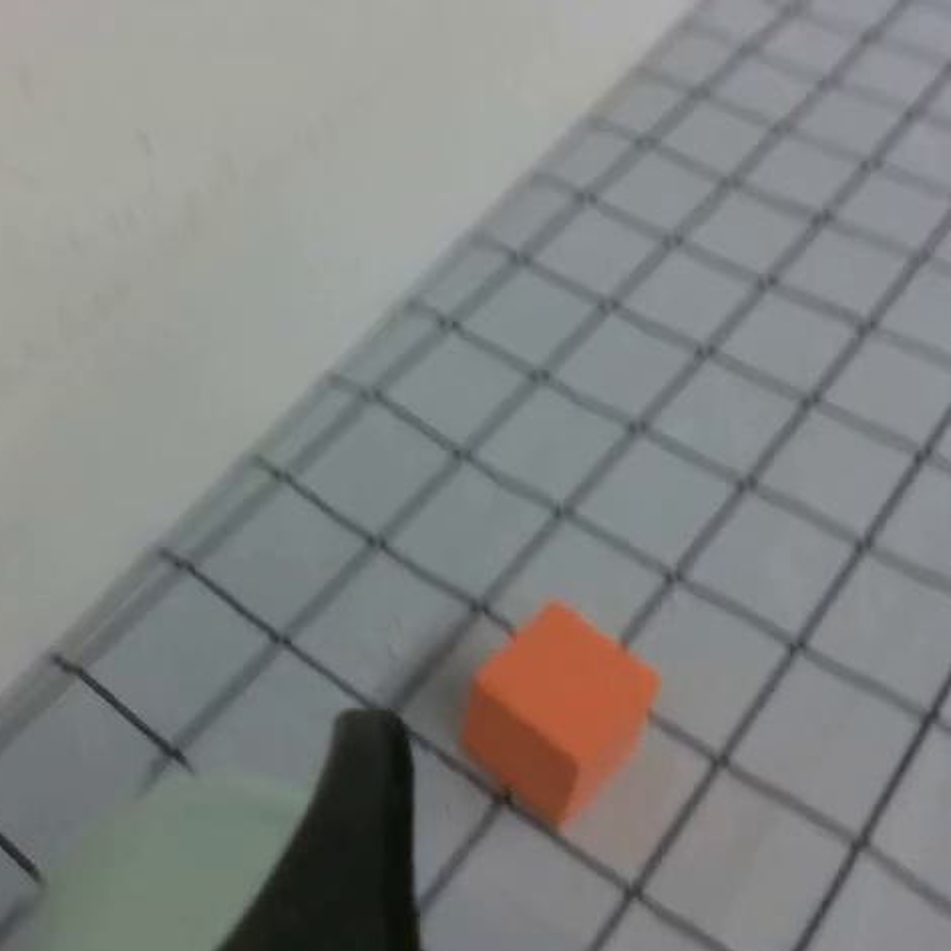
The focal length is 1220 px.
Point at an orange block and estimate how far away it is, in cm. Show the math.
Position in the image: (559, 702)
Endpoints: (498, 778), (613, 641)
Size in pixels = sqrt((613 - 498)**2 + (778 - 641)**2) = 179 px
True size ~ 6.1 cm
Distance = focal length * true size / size in pixels = 1220 * 6.1 / 179 = 41.6 cm
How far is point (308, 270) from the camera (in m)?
0.483
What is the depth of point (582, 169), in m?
0.671
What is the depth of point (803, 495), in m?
0.508
